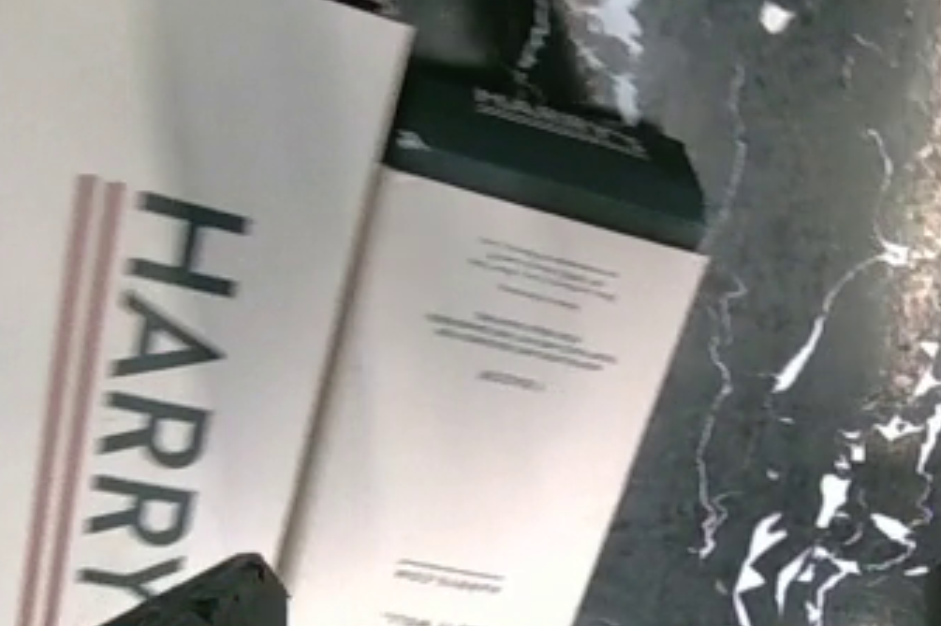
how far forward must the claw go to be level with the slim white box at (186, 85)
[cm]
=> 6.1
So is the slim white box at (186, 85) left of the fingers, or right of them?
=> left
